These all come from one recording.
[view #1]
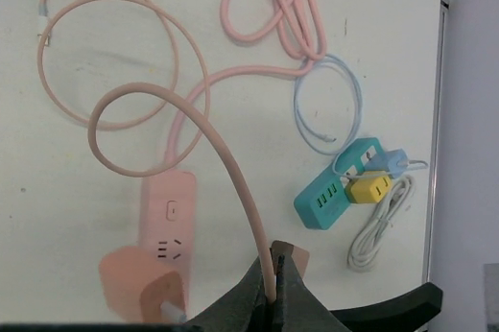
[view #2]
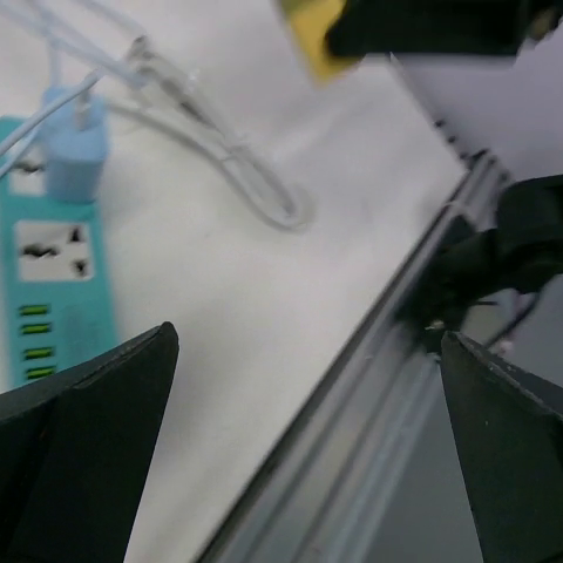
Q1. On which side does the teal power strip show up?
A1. Left

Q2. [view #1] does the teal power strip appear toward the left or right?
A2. Right

